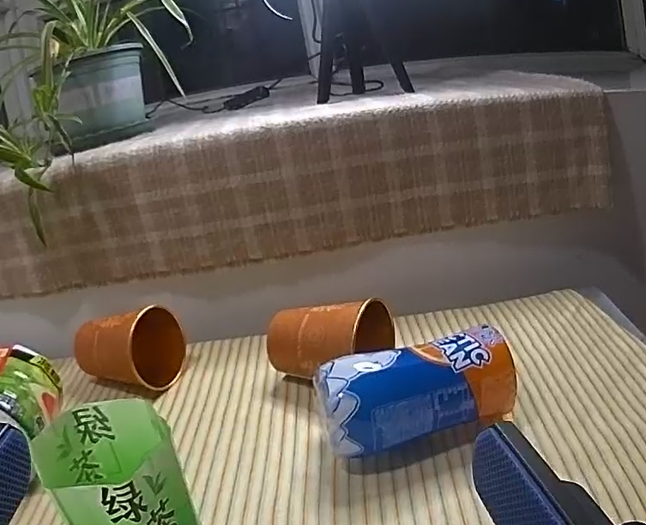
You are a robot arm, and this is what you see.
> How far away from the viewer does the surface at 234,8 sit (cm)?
The surface at 234,8 sits 115.7 cm from the camera.
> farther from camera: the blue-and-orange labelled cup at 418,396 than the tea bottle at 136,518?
yes
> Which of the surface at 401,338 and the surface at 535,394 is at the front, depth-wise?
Comparing the surface at 401,338 and the surface at 535,394, the smaller distance from the camera belongs to the surface at 535,394.
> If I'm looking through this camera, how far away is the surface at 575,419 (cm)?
The distance from the camera to the surface at 575,419 comes out to 33.4 cm.
